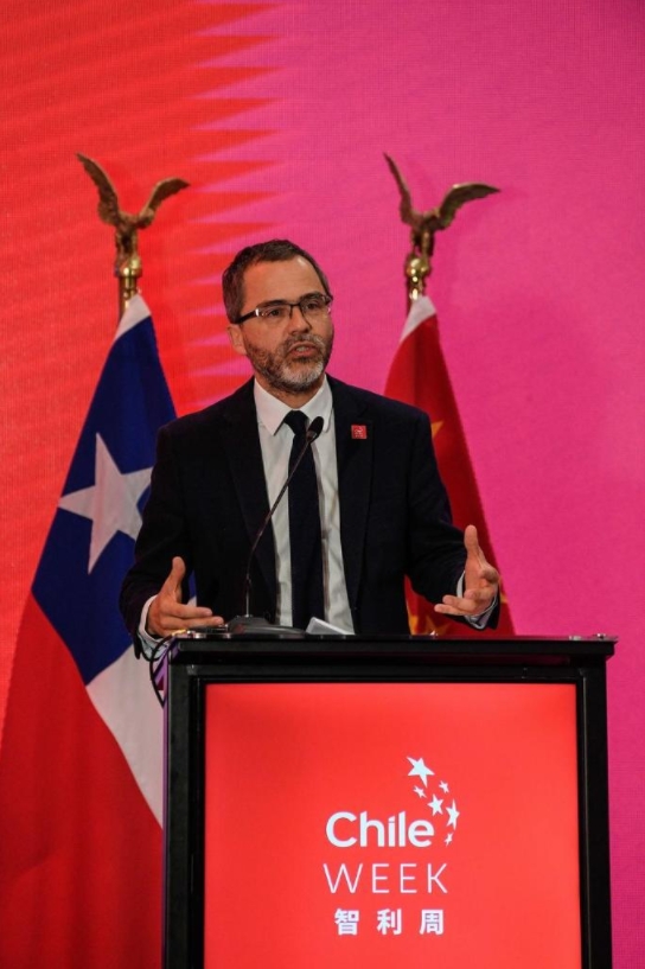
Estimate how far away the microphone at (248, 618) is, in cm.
363.3
